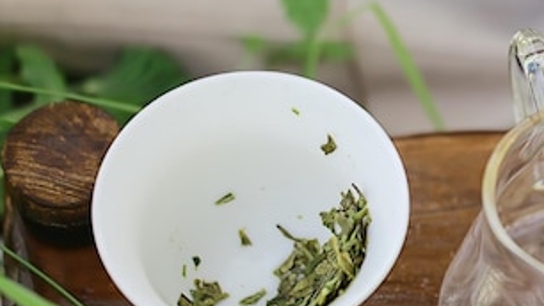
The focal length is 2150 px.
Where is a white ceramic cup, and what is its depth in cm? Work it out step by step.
Pixel: (239, 207)
Opposite edges: (128, 299), (367, 114)
Apparent span = sqrt((367 - 128)^2 + (299 - 114)^2) = 302 px
True span: about 8.8 cm
Distance from the camera = focal length * true span / apparent span = 2150 * 8.8 / 302 = 62.6 cm
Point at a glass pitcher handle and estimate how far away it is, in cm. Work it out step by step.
Pixel: (534, 75)
Opposite edges: (528, 29), (536, 112)
Apparent span = sqrt((536 - 528)^2 + (112 - 29)^2) = 83 px
True span: about 2.4 cm
Distance from the camera = focal length * true span / apparent span = 2150 * 2.4 / 83 = 62.2 cm
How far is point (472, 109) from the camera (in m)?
0.88
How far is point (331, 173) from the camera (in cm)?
63.4
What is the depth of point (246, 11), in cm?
87.1
